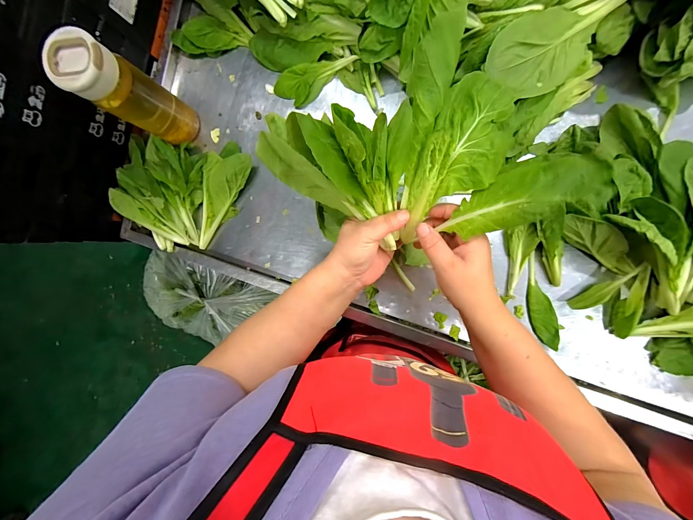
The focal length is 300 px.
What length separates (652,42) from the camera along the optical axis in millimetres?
384

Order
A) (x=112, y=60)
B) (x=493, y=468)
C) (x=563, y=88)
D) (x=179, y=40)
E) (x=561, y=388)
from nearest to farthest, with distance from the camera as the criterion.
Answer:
(x=493, y=468)
(x=561, y=388)
(x=112, y=60)
(x=563, y=88)
(x=179, y=40)

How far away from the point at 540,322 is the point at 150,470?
0.51 metres

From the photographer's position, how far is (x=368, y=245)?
337 mm

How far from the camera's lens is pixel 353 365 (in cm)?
25.8

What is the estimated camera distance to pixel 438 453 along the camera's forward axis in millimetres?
190

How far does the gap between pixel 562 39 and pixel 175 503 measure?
609 millimetres

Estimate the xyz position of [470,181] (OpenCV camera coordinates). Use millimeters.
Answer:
(127, -80, 303)

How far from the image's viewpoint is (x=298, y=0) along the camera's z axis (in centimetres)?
42.0

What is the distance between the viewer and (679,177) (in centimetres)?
38.0

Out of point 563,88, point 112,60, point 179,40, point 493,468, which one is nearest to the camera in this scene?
point 493,468

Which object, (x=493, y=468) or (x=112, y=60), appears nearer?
(x=493, y=468)

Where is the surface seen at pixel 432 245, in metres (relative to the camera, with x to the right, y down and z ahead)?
(0.092, -0.015, 0.317)

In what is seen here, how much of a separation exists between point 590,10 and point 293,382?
568 millimetres

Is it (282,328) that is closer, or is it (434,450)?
(434,450)

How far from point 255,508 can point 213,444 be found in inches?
2.09

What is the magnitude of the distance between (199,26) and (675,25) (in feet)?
2.28

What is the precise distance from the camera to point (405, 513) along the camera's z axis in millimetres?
158

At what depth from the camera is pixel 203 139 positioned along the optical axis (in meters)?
0.55

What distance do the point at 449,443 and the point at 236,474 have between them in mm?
133

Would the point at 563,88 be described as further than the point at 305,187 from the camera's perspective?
Yes

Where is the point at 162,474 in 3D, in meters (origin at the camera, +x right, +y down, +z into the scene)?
(-0.109, 0.126, 0.175)

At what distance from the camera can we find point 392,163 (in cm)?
31.7
